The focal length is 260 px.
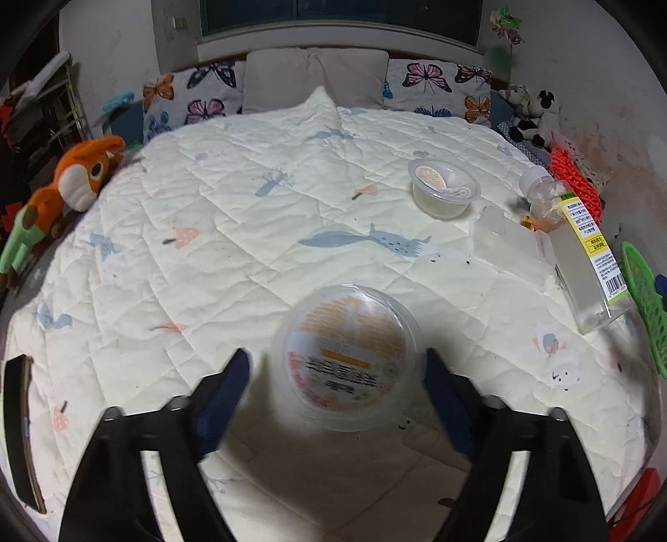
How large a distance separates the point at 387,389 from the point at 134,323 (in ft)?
0.585

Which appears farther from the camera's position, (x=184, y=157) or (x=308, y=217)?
(x=184, y=157)

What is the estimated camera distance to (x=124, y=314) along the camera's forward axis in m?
0.152

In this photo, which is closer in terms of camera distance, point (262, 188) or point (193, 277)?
point (193, 277)

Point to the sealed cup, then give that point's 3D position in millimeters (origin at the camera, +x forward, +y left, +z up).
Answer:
[348, 355], at (111, -7, -31)

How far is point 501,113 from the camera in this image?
35.25 inches

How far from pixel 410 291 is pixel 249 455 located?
14.1 centimetres

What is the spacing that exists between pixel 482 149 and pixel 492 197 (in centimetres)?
16.7

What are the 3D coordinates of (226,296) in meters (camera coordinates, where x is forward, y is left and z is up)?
(0.165, 0.072, -0.008)

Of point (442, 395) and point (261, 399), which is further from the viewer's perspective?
point (261, 399)

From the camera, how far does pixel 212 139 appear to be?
32.2 centimetres

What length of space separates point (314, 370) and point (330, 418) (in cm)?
2.2

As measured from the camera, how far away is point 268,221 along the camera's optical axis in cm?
20.7

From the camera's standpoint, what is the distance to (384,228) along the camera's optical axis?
0.200 metres

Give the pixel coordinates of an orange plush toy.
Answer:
(79, 179)

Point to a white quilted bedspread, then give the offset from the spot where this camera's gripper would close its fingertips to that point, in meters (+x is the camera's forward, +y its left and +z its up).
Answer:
[234, 234], offset (0.069, 0.081, 0.076)

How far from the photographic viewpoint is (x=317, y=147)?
0.266m

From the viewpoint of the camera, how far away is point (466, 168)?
0.277 m

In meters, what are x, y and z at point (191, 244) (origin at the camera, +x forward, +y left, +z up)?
(0.194, 0.120, 0.034)

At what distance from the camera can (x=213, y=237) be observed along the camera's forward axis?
198mm
